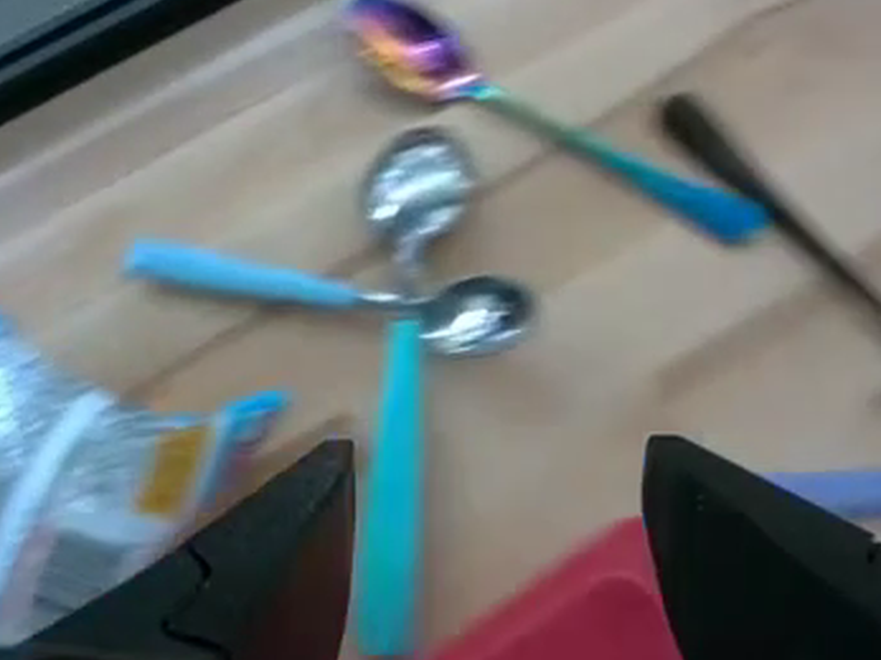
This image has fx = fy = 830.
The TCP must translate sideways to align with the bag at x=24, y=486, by 0.125 m to the left.
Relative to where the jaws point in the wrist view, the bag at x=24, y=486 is 0.066 m down.
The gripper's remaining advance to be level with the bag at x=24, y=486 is 0.106 m.
